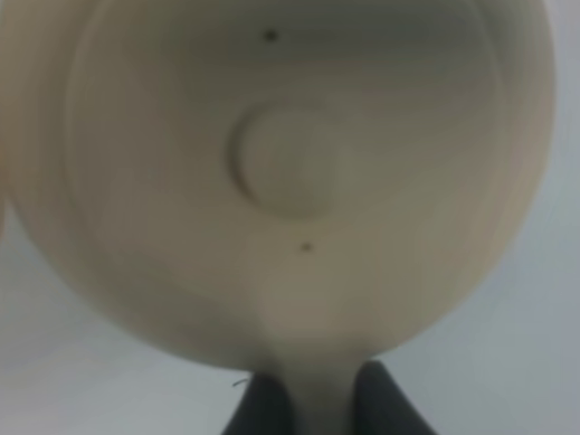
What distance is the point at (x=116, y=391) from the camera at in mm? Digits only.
265

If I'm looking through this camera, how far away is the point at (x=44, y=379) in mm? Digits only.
240

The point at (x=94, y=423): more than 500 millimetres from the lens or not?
No.

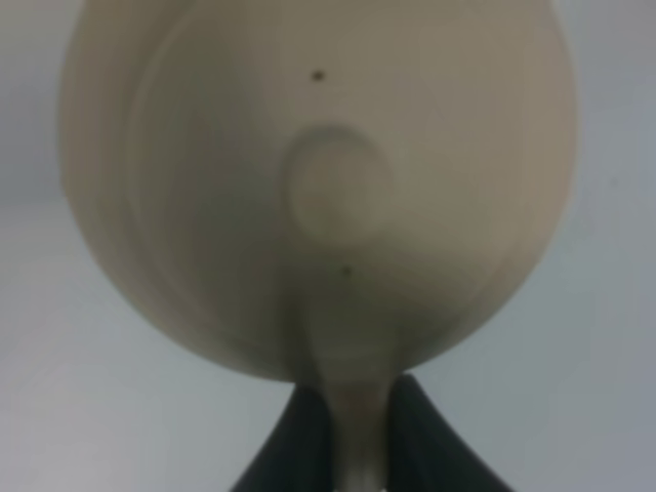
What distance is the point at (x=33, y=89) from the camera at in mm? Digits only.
172

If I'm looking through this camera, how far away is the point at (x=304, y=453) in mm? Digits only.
89

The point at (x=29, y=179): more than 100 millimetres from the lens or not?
Yes.

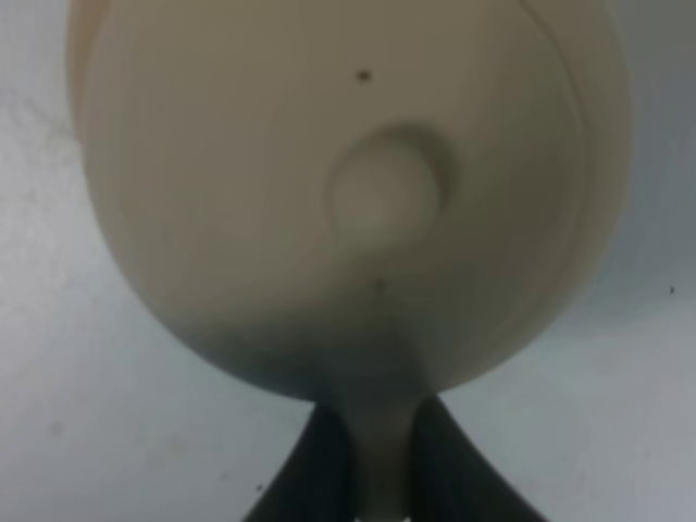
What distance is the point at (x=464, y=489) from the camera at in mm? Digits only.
85

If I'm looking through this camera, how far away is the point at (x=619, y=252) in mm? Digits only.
167

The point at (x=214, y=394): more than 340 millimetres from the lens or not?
No.

